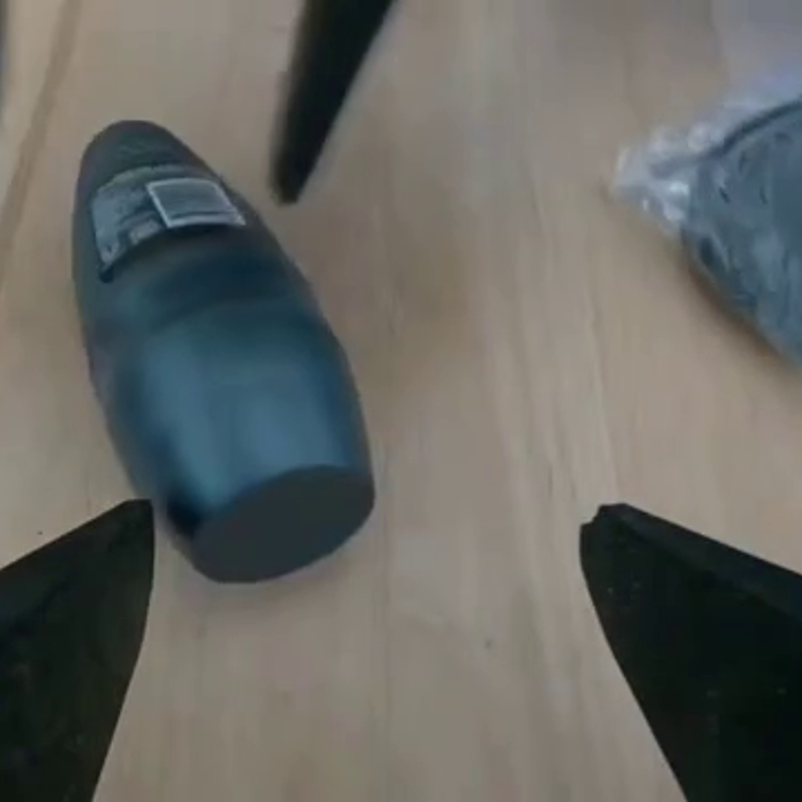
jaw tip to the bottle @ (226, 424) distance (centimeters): 2.6
